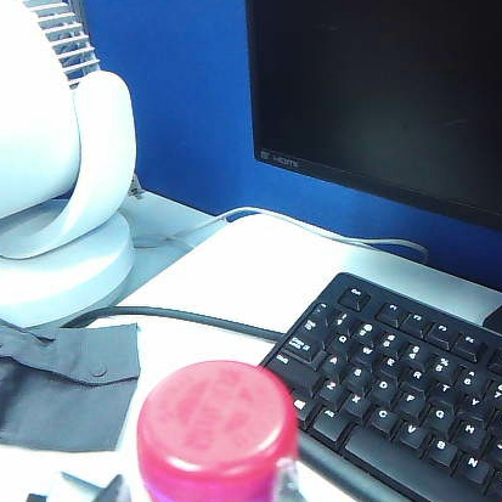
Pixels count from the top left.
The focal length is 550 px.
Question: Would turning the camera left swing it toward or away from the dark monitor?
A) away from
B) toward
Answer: A)

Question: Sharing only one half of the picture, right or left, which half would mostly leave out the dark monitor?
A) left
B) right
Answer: A)

